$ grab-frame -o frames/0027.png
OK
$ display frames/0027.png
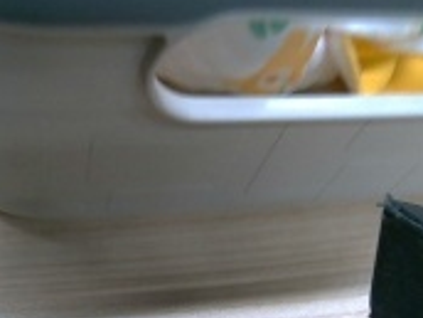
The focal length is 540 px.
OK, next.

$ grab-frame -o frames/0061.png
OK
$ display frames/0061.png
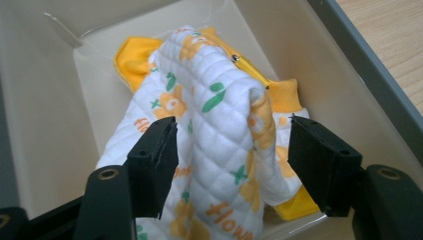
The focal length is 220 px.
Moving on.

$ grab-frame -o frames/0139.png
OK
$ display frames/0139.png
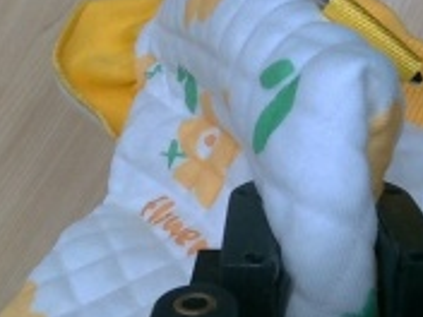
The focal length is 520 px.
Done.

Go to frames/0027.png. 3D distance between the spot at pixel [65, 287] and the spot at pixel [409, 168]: 10 centimetres
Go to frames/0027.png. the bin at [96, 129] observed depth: 11 centimetres
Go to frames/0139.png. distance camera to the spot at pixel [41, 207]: 29 centimetres
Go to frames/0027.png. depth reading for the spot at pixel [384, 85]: 18 centimetres
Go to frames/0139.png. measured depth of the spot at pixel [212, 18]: 10 centimetres
